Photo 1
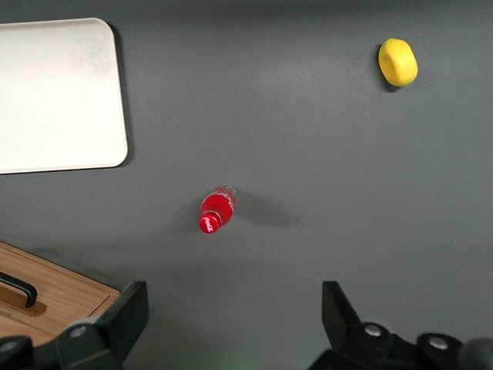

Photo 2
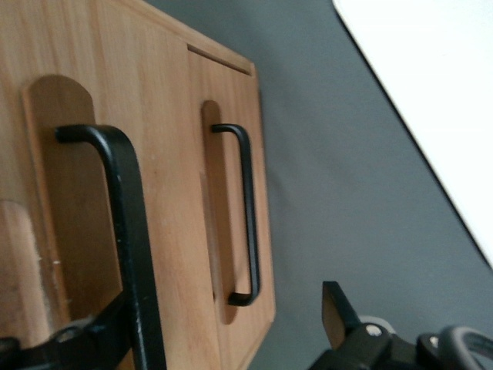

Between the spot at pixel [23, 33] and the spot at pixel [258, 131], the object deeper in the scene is the spot at pixel [258, 131].
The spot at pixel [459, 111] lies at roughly 29.5 cm from the camera.
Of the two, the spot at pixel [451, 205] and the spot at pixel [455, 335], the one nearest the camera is the spot at pixel [455, 335].
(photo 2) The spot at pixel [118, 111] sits 16.8 cm from the camera.
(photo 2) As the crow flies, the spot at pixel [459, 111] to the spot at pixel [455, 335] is 27.9 cm.
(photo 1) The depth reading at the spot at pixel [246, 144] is 56.9 cm.
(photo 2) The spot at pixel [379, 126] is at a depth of 32.8 cm.
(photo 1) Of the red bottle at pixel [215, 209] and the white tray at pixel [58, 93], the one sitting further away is the white tray.
